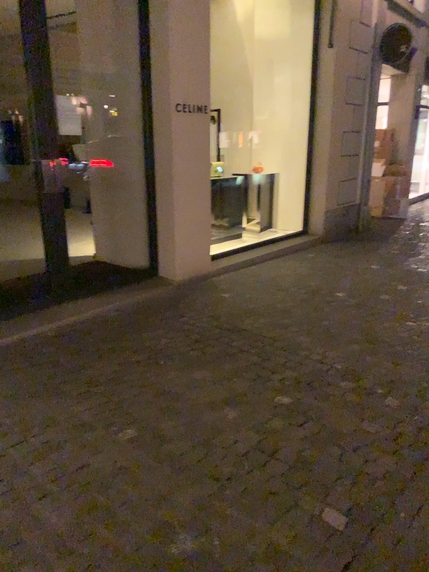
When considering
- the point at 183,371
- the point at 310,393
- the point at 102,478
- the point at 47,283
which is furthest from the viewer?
the point at 47,283

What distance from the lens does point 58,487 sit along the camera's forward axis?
6.64ft

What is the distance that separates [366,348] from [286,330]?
621mm

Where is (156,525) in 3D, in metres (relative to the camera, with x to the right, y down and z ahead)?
(-0.22, 0.95, 1.84)

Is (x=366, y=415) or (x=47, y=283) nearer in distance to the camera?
(x=366, y=415)

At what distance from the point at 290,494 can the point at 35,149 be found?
3.08 m

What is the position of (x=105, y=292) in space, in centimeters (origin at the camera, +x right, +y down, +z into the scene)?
(-97, 12, 424)

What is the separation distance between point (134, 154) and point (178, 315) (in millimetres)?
1669

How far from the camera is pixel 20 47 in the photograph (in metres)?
3.51

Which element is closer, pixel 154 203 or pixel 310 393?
pixel 310 393

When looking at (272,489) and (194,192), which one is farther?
(194,192)

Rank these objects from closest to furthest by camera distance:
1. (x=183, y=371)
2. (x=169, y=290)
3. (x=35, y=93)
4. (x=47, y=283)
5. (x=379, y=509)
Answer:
(x=379, y=509)
(x=183, y=371)
(x=35, y=93)
(x=47, y=283)
(x=169, y=290)

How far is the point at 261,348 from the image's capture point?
343 centimetres

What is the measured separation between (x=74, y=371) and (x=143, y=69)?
283 centimetres

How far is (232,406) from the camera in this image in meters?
2.68

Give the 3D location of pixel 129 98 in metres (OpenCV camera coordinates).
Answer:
(-0.78, -1.68, 4.39)

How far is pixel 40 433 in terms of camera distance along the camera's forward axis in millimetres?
2387

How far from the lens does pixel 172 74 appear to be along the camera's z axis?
14.0 feet

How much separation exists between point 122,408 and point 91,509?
75 centimetres

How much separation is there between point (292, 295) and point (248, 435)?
2.29 meters

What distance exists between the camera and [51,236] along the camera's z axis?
388cm

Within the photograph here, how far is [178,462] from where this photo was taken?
2205mm

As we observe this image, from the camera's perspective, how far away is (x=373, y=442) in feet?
7.81
